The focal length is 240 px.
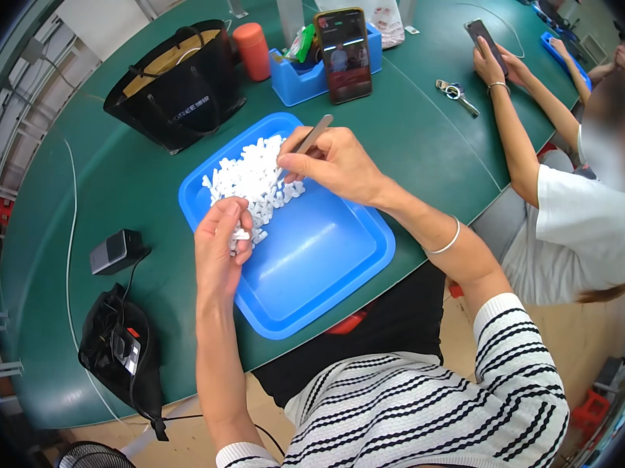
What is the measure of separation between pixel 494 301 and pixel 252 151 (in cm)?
41.1

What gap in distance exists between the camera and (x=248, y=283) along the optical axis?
33.4cm

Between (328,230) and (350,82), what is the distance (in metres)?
0.248

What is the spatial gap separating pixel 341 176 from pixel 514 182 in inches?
13.69

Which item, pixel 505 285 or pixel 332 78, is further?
pixel 332 78

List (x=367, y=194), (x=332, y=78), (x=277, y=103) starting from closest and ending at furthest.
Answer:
(x=367, y=194), (x=332, y=78), (x=277, y=103)

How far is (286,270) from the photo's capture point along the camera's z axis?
336mm

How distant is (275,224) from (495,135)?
1.475 feet

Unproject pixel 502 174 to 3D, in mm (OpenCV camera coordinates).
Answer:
(352, -109, 331)

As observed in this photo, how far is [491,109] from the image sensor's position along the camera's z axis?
34.1 centimetres

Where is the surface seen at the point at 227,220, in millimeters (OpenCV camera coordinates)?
(-97, -15, 263)

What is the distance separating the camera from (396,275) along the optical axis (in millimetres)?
324

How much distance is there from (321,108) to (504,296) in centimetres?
40.6

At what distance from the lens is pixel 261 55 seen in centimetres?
32.9

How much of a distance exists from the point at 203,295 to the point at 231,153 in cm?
21.8

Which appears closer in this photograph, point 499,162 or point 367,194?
point 367,194

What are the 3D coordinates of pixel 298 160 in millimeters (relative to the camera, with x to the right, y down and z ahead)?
(-14, -75, 237)

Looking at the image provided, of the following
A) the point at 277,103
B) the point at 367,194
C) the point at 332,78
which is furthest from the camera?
the point at 277,103

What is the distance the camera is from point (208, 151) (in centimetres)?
38.2

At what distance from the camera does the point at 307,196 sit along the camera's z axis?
13.64 inches

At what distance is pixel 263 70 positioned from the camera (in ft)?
1.177

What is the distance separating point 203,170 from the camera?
13.38 inches

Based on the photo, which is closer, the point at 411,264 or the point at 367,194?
the point at 367,194
